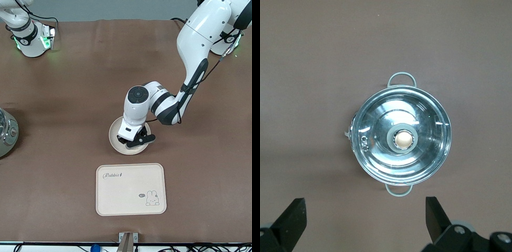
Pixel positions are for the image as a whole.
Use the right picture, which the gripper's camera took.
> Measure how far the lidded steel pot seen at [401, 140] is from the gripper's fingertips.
About 11.0 inches straight-line.
